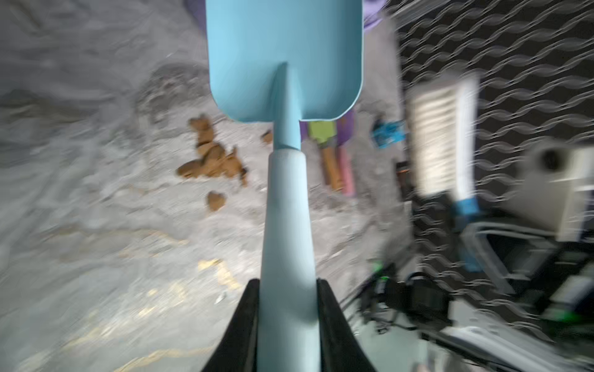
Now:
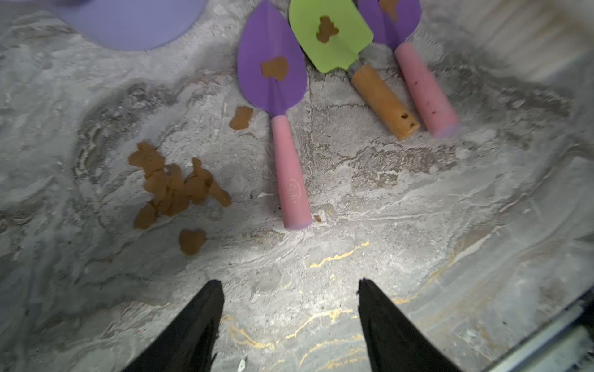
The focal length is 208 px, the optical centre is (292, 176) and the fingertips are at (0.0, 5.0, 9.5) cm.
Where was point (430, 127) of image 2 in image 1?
[343, 190]
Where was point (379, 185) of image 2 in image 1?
[316, 208]
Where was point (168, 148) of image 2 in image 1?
[219, 129]
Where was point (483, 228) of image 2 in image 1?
[342, 245]
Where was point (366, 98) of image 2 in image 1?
[325, 162]
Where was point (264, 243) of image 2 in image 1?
[257, 219]
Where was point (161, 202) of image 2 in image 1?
[208, 165]
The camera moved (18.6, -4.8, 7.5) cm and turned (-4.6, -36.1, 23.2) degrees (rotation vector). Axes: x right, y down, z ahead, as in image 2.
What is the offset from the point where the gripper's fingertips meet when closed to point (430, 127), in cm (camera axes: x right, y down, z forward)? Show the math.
Match in image 1: (343, 190)
Lens distortion: small
Corrected for the turn = (343, 190) rotated by (4.6, 36.1, -23.2) degrees = (532, 108)
Parallax in x = 532 - 430 = 102 px
Pixels from centre = 532 - 292 = 240 px
Depth = (focal length * move right - pixels from centre * move ahead) / parallax = (208 * 18.6 - 240 * 7.5) / 102 = (3868.8 - 1800) / 102 = 2068.8 / 102 = 20.3 cm
Right of the camera: about 13.5 cm
Down from the camera: about -4.5 cm
From the fingertips = (right, down, depth) - fingertips = (13.5, -4.5, 20.3) - (0.0, 5.0, 9.5) = (13.5, -9.5, 10.8) cm
Would closing now pinch that exact spot? no
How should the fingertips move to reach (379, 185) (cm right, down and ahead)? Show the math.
Match in image 1: (316, 208)
Lens distortion: small
Corrected for the turn = (316, 208) rotated by (4.6, 36.1, -23.2) degrees = (491, 150)
Parallax in x = 491 - 379 = 112 px
Pixels from centre = 491 - 292 = 199 px
Depth = (focal length * move right - pixels from centre * move ahead) / parallax = (208 * 18.6 - 199 * 7.5) / 112 = (3868.8 - 1492.5) / 112 = 2376.3 / 112 = 21.2 cm
Right of the camera = (x - centre x) * depth / focal length = (379 - 292) * 21.2 / 208 = 8.9 cm
Down from the camera = (y - centre y) * depth / focal length = (185 - 176) * 21.2 / 208 = 0.9 cm
From the fingertips = (right, down, depth) - fingertips = (8.9, 0.9, 21.2) - (0.0, 5.0, 9.5) = (8.9, -4.1, 11.7) cm
Would closing now pinch that exact spot? no
